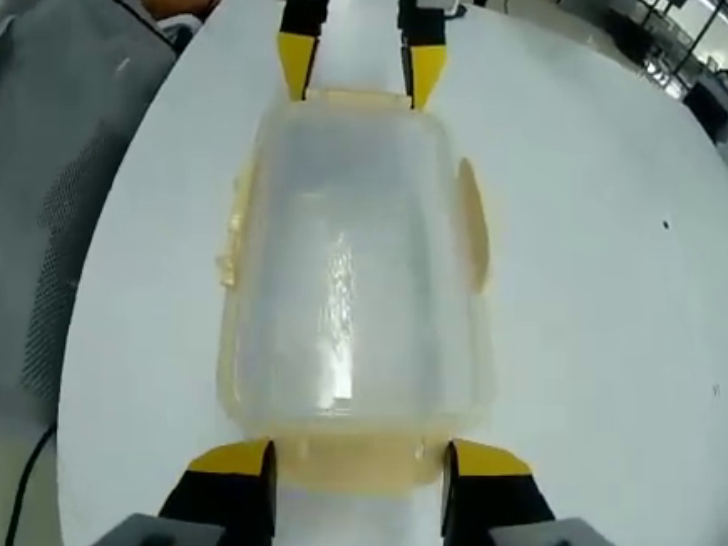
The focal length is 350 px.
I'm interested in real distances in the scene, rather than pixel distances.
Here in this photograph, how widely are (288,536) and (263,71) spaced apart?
0.401m

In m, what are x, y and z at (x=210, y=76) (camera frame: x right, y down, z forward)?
(-0.162, -0.209, 0.306)

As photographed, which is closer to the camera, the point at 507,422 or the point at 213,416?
the point at 213,416

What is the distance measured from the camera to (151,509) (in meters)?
0.146

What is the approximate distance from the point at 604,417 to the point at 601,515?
0.080m

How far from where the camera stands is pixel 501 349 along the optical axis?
0.222 meters

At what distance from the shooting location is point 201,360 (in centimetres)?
19.2

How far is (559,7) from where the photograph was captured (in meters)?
2.923

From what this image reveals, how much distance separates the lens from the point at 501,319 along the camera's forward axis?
232 millimetres

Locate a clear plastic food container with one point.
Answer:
(350, 263)

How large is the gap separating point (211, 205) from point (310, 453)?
0.194 metres

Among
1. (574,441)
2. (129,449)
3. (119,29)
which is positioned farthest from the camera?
(119,29)

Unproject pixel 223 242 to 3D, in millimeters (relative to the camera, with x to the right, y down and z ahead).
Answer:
(-96, -21, 228)

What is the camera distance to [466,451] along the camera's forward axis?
99 millimetres

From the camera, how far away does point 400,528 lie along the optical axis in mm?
166

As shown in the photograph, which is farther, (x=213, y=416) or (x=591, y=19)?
(x=591, y=19)

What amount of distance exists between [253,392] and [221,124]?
22.9 centimetres

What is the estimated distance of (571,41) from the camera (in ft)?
1.747
